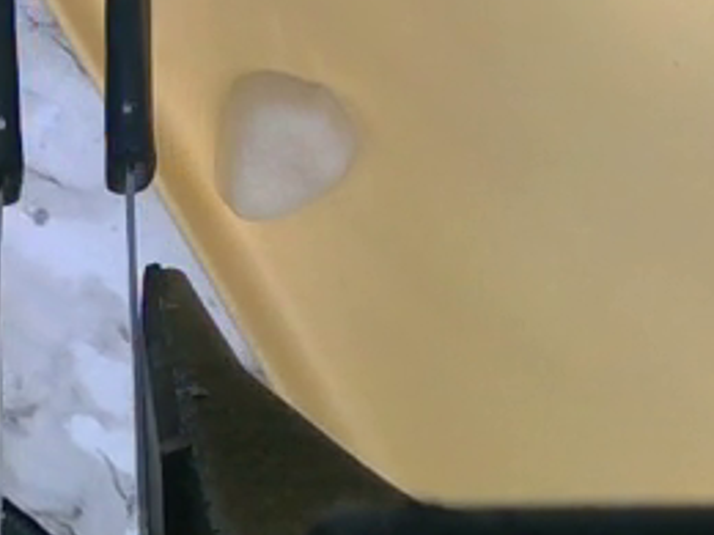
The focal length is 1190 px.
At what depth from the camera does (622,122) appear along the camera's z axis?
268 millimetres

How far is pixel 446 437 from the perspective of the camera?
0.989 feet

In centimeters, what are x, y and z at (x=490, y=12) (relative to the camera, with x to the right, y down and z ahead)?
(2.7, -5.4, 25.7)

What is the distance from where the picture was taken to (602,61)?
262mm

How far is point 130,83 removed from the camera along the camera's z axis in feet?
0.481

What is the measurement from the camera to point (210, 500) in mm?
77

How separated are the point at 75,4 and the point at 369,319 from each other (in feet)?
0.330

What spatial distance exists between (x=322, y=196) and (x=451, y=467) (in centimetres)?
7.7

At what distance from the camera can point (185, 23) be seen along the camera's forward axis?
25.6 centimetres

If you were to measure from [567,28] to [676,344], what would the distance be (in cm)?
7.8

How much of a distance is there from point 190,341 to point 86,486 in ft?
0.693

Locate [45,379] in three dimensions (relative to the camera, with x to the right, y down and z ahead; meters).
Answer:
(-0.079, 0.029, 0.297)

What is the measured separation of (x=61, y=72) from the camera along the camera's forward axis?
0.861ft

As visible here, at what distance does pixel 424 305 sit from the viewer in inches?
11.29

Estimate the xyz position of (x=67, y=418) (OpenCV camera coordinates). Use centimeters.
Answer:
(-7.4, 3.9, 30.1)

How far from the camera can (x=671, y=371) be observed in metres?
0.294
